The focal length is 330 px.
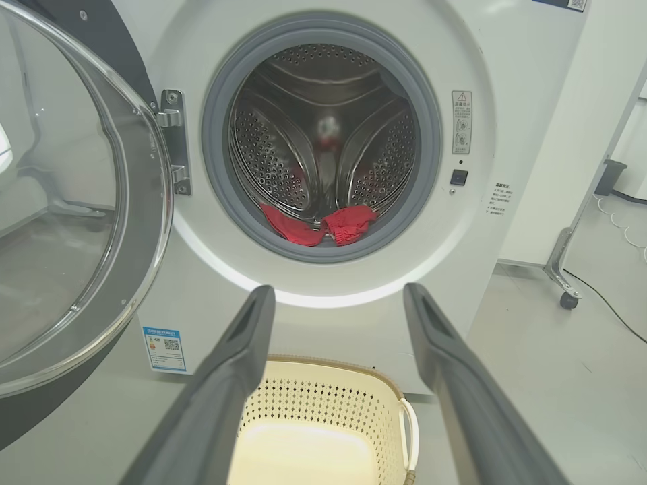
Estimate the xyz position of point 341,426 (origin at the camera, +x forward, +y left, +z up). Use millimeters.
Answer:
(545, -30, -308)

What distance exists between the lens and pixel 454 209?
0.47 meters

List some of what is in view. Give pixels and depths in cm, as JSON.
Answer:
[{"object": "steel drum", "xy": [320, 155], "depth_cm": 75.4}, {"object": "grey gasket", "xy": [215, 169], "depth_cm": 45.1}]

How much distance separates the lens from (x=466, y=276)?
496mm

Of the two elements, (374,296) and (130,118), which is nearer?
(130,118)

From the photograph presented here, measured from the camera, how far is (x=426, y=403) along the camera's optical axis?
0.64 meters

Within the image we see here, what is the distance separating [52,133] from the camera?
0.823 ft

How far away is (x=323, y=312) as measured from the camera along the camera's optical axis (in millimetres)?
532

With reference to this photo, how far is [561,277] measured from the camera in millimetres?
1093

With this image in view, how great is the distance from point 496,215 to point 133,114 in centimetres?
44.3

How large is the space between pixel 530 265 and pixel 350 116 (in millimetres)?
907

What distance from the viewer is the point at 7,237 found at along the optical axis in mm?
239

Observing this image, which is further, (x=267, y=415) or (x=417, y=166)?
(x=267, y=415)

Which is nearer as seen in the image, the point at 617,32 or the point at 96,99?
the point at 96,99

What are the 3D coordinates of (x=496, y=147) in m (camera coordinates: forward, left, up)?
(0.409, -0.220, 0.119)

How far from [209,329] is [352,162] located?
46.3 centimetres

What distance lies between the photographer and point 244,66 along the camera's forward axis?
393 mm

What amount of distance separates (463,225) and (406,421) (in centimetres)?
29.0
